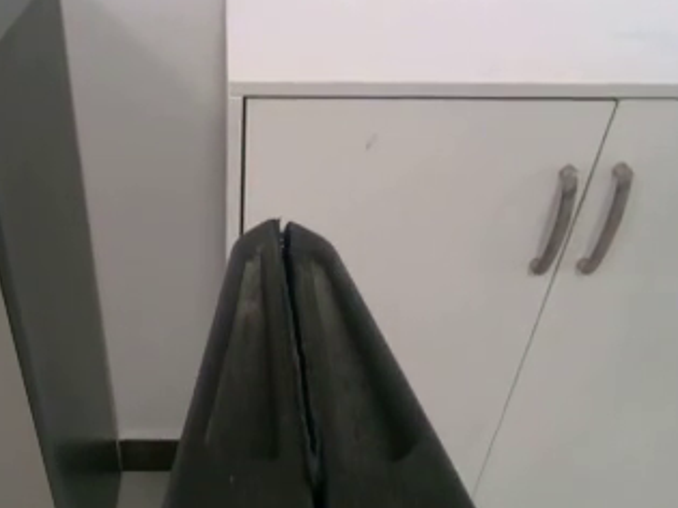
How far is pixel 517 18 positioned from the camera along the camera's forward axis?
0.581 m

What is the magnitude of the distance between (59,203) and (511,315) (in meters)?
0.415

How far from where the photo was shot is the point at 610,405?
68.0 cm

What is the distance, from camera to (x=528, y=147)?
0.504 meters

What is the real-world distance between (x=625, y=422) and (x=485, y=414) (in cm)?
12.8

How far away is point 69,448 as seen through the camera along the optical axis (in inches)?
28.02

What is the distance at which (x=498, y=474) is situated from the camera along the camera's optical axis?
73.4cm

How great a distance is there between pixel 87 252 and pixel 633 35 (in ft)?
1.860

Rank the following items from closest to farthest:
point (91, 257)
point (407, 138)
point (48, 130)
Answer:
point (407, 138)
point (48, 130)
point (91, 257)

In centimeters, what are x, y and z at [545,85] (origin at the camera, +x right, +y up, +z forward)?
(12.6, 10.5, 47.7)

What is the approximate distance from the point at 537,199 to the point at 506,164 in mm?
39

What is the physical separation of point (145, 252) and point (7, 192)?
350 millimetres

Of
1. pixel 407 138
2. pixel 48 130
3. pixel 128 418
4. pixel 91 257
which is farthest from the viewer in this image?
pixel 128 418

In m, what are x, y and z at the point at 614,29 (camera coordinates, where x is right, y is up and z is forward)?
(0.200, 0.166, 0.576)

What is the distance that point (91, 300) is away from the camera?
821 mm

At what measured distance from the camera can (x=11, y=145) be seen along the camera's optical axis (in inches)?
19.89

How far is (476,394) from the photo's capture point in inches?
25.87

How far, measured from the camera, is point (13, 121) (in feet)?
1.657

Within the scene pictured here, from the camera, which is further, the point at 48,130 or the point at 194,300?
the point at 194,300

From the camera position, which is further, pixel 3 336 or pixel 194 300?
pixel 194 300

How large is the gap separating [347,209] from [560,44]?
0.622ft

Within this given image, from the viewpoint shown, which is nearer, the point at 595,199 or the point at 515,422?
the point at 595,199

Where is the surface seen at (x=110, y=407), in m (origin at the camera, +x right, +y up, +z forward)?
(-0.317, -0.213, 0.957)
